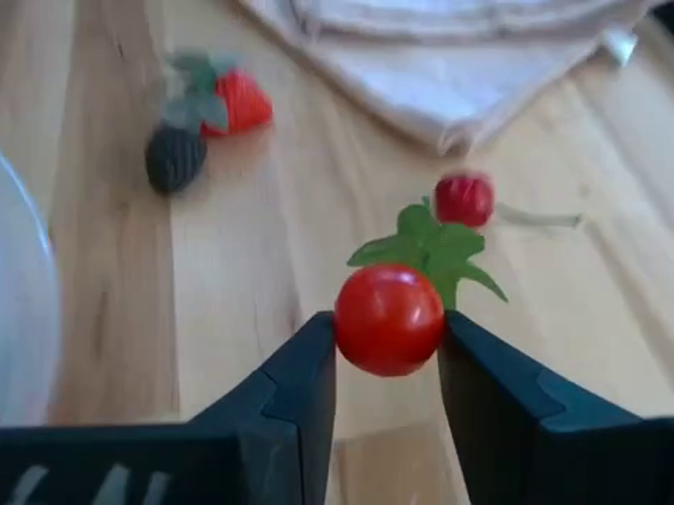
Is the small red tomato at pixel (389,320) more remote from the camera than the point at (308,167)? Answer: no
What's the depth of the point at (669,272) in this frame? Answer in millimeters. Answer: around 193 mm
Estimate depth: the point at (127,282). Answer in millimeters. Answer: around 164 mm
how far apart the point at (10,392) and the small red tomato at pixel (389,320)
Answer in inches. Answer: around 3.3 in
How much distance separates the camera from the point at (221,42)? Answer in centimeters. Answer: around 23.5 cm
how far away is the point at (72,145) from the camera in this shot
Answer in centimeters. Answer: around 19.2 cm
